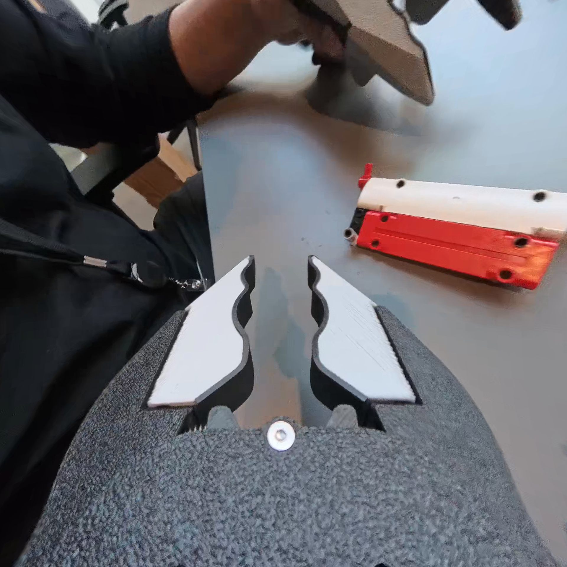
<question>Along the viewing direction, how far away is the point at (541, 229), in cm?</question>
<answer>Looks like 10.8 cm.</answer>
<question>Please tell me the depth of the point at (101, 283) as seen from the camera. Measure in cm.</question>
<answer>I'd estimate 19.9 cm.</answer>
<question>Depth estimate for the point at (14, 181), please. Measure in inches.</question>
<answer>The point at (14, 181) sits about 7.0 in away.</answer>
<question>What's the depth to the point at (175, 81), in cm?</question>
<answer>The depth is 26.9 cm.</answer>
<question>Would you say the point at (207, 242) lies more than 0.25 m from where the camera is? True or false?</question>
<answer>True.</answer>
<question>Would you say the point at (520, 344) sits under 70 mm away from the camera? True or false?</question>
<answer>False.</answer>
